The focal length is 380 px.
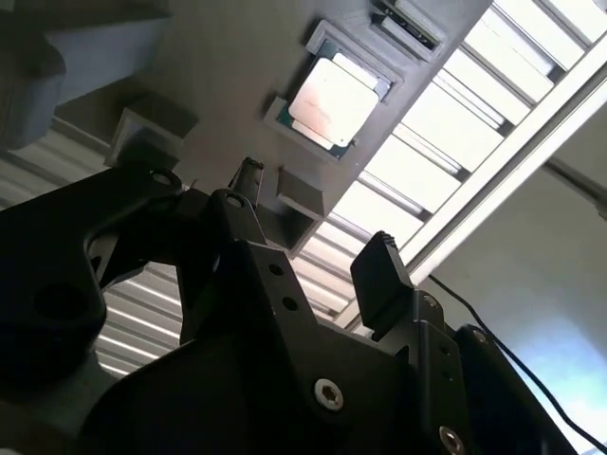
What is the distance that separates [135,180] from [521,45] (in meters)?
0.234

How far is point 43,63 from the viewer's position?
0.095 metres

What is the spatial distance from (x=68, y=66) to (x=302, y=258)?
21.5 cm

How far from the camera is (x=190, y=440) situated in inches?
2.18

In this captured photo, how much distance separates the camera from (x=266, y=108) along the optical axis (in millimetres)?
231

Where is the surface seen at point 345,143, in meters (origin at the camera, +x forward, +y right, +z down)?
(0.229, 0.026, -0.051)

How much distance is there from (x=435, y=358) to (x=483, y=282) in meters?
0.428

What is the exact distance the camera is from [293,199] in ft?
0.743

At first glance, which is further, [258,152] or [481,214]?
[481,214]

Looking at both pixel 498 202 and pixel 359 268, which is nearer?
pixel 359 268

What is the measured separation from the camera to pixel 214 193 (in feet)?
0.364

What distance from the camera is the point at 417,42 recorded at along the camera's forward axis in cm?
19.1

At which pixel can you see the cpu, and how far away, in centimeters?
(332, 100), 21.5 centimeters

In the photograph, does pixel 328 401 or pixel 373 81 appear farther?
pixel 373 81

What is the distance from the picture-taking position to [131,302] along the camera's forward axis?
0.324 m

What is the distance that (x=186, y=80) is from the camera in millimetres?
222

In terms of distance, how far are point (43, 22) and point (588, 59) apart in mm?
277

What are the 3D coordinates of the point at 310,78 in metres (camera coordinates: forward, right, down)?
(0.209, 0.004, -0.083)
